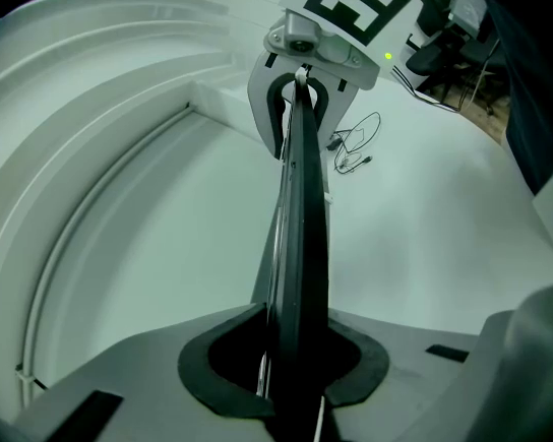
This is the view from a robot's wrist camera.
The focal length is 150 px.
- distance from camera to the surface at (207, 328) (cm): 6.5
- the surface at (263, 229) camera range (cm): 73.6
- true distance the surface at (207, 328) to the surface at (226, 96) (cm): 122.4
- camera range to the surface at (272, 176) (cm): 93.9
